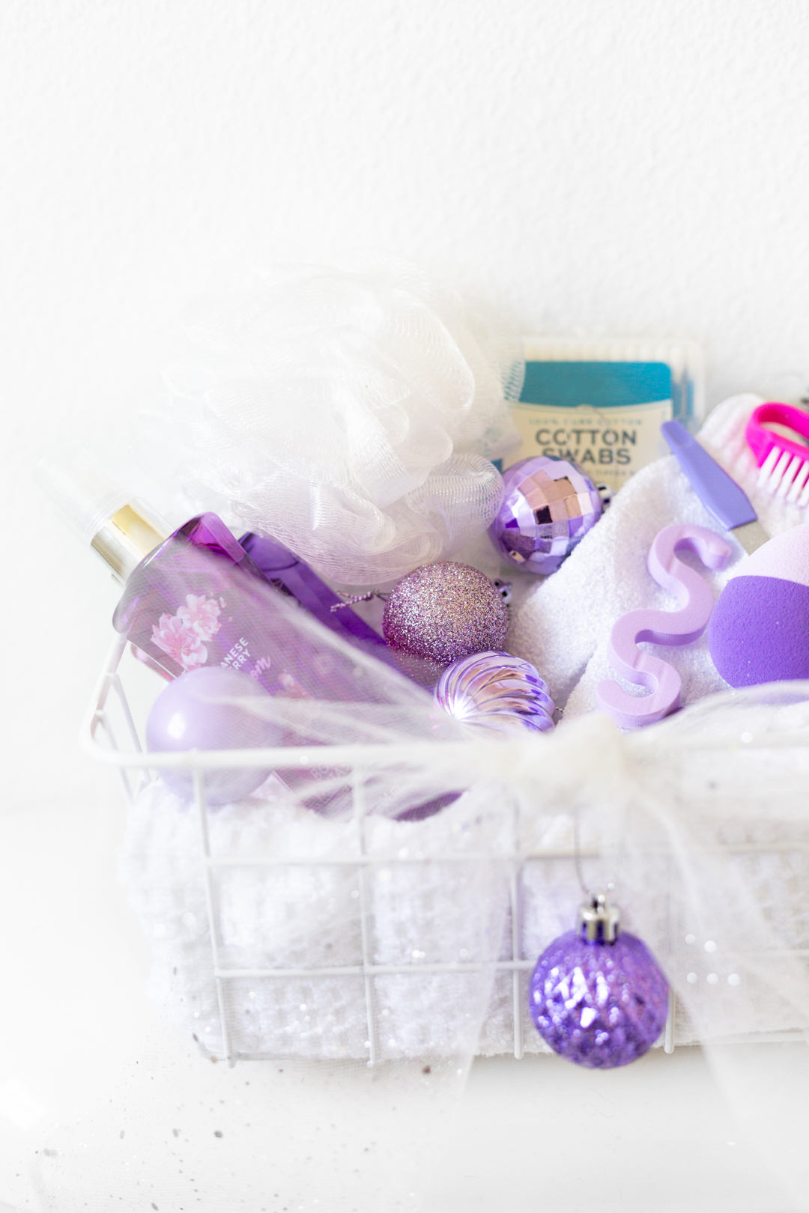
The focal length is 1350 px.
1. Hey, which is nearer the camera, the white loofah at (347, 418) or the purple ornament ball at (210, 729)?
purple ornament ball
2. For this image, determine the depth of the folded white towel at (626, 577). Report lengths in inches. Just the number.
19.8
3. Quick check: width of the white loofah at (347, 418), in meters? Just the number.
0.126
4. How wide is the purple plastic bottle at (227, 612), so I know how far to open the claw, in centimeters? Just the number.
5.7
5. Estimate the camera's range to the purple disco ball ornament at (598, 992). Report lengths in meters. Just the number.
0.384
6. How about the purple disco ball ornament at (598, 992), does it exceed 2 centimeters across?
yes
